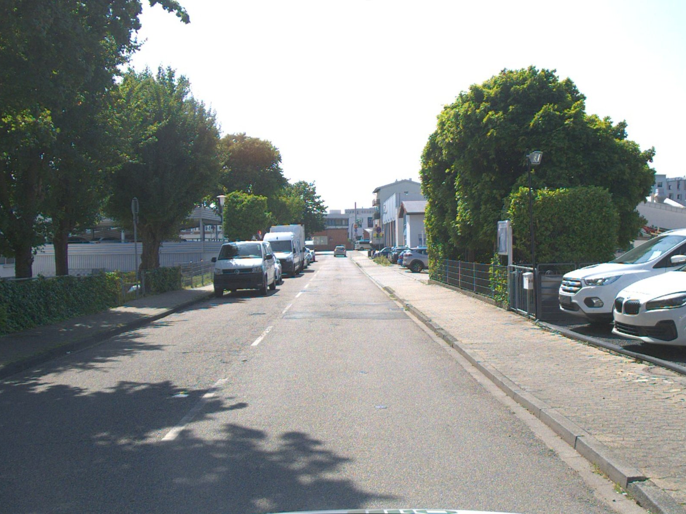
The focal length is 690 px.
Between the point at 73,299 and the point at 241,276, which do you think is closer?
the point at 73,299

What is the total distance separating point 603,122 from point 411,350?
34.6 ft

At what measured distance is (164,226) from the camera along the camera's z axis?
27.5 m

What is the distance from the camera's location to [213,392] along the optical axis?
794cm

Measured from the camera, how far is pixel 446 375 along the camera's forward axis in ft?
29.4

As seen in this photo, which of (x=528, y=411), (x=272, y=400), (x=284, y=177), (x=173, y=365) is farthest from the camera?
(x=284, y=177)

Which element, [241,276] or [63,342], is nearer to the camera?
[63,342]

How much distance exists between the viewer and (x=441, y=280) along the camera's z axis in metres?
27.4

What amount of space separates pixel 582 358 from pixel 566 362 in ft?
1.05

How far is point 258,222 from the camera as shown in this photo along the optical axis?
5202cm

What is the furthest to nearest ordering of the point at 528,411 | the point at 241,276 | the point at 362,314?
the point at 241,276 > the point at 362,314 > the point at 528,411

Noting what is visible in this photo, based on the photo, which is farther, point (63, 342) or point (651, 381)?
point (63, 342)

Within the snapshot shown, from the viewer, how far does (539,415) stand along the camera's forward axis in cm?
671

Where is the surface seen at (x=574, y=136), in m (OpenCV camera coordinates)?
(6.05, -2.99, 17.87)

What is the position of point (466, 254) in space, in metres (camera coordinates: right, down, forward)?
(4.65, -0.08, 25.92)

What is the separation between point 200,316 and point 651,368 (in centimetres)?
1286

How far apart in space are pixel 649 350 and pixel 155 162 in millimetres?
19585

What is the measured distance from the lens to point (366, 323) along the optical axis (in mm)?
15322

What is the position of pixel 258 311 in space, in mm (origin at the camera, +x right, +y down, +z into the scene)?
(-2254, 1397, 18683)

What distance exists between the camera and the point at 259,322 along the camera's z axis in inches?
619

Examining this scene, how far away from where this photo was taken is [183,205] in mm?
27853

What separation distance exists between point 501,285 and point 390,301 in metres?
5.26

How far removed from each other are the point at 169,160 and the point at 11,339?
12.8m
